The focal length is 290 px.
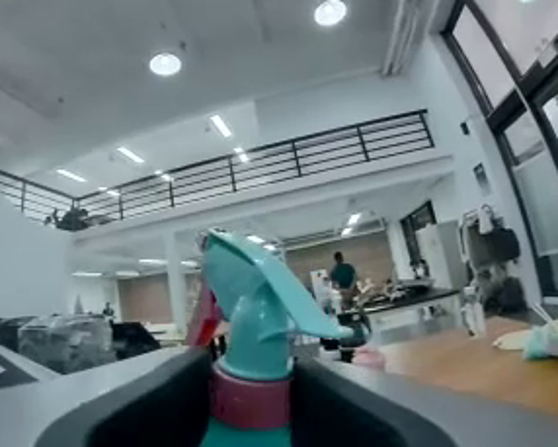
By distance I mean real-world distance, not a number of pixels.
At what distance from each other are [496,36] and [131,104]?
5401 mm

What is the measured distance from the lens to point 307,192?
4522mm

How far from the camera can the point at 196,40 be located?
365.5cm

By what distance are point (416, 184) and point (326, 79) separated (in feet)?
7.795

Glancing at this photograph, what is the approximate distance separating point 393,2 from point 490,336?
4572mm

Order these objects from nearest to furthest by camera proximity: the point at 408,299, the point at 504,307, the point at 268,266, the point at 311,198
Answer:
the point at 268,266 → the point at 408,299 → the point at 504,307 → the point at 311,198

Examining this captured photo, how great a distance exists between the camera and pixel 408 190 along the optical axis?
4717 millimetres

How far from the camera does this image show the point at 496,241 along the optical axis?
3.164 metres

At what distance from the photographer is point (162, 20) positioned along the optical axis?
3.235m

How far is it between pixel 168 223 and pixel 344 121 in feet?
11.179

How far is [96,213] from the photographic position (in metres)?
5.438

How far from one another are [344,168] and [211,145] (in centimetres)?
257.5

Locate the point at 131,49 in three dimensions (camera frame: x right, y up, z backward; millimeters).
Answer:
(-2077, 2475, -3515)

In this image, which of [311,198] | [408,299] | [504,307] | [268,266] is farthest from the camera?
[311,198]

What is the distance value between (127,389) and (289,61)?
506.0 centimetres

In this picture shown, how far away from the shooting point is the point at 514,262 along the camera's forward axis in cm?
313.4

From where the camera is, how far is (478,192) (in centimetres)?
362.1

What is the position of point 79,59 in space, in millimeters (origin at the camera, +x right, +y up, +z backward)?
(-2877, 2370, -3374)

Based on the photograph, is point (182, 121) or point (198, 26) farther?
point (182, 121)

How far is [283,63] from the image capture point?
4.388 meters

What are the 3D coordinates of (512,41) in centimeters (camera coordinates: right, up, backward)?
(269.6, 201.4, -256.1)

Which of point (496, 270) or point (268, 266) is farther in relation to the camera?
point (496, 270)

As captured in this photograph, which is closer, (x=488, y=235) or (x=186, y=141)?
(x=488, y=235)
